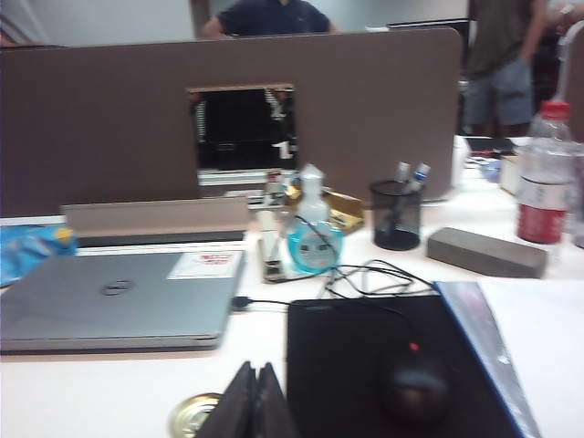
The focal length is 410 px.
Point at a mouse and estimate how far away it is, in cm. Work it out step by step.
Location: (414, 385)
Edge pixels: (380, 383), (449, 383)
Size in the image = 449 - 380 = 69 px
Physical size ≈ 6.0 cm
Distance = focal length · physical size / size in the image = 410 · 6.0 / 69 = 35.7 cm
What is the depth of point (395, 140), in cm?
80.3
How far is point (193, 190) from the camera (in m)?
0.845
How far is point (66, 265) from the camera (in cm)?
63.8
